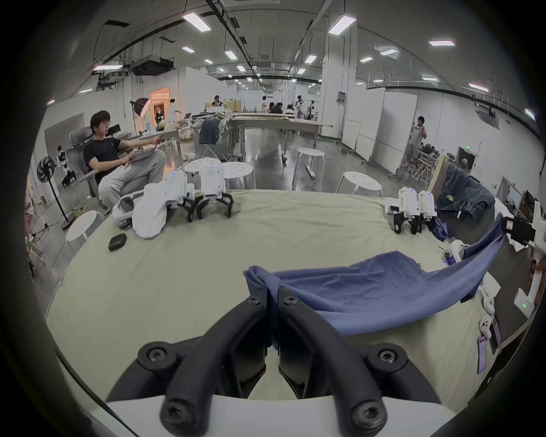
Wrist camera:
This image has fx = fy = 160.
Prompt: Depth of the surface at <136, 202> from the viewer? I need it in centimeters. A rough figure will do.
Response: 56 centimeters

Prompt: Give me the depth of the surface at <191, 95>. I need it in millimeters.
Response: 4456 millimeters

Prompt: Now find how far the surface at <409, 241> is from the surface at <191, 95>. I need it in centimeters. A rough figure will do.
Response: 727 centimeters

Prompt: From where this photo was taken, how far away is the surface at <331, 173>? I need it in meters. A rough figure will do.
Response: 2.40 meters

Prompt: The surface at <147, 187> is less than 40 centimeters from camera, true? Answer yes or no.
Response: no

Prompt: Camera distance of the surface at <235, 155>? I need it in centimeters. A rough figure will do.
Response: 222 centimeters

